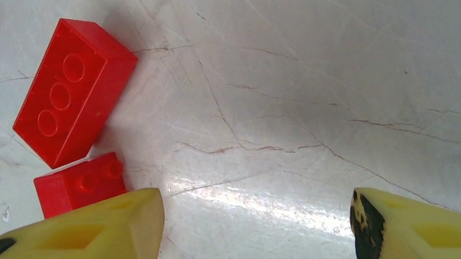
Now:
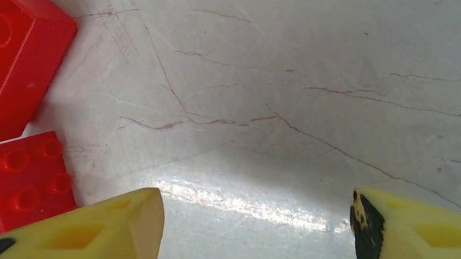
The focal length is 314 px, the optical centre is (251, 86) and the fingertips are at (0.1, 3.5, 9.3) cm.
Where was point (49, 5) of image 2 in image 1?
[113, 43]
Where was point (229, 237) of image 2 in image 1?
[276, 251]
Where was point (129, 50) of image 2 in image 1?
[184, 82]
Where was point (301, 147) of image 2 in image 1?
[344, 173]
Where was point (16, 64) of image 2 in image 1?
[89, 97]
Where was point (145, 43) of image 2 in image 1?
[199, 76]
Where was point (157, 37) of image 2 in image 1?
[210, 70]
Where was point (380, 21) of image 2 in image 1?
[419, 61]
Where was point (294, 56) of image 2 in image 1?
[338, 91]
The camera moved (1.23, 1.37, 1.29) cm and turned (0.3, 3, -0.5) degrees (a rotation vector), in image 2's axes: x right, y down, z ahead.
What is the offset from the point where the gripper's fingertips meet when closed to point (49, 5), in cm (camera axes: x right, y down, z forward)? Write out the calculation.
Match in image 1: (113, 43)
Lens distortion: small
With the camera's turn undone = (113, 43) rotated by (-0.3, -3, 0.5) degrees = (93, 42)
Shift in x = 93 - 49 = 44 px
Pixels from centre = 93 - 251 = -158 px
Depth = (focal length * move right - pixels from centre * move ahead) / shift = (314 * 1.23 - (-158) * 1.29) / 44 = (386.22 - (-203.82)) / 44 = 590.04 / 44 = 13.4 cm
Right of the camera = (x - centre x) * depth / focal length = (49 - 251) * 13.4 / 314 = -8.6 cm
Down from the camera = (y - centre y) * depth / focal length = (5 - 86) * 13.4 / 314 = -3.5 cm
From the fingertips = (right, down, depth) - fingertips = (-8.6, -3.5, 13.4) - (0.1, 3.5, 9.3) = (-8.7, -7.0, 4.1) cm
Between the fingers? no
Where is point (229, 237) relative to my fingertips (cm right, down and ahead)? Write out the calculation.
Match in image 1: (276, 251)
Lens distortion: small
With the camera's turn undone = (276, 251) rotated by (-0.3, -3, 0.5) degrees = (258, 253)
Shift in x = 258 - 229 = 29 px
Pixels from centre = 258 - 251 = 7 px
Depth = (focal length * move right - pixels from centre * move ahead) / shift = (314 * 1.23 - 7 * 1.29) / 29 = (386.22 - 9.03) / 29 = 377.19 / 29 = 13.0 cm
Right of the camera = (x - centre x) * depth / focal length = (229 - 251) * 13.0 / 314 = -0.9 cm
Down from the camera = (y - centre y) * depth / focal length = (237 - 86) * 13.0 / 314 = 6.3 cm
From the fingertips = (right, down, depth) - fingertips = (-0.9, 6.3, 13.0) - (0.1, 3.5, 9.3) = (-1.0, 2.8, 3.7) cm
Between the fingers? no
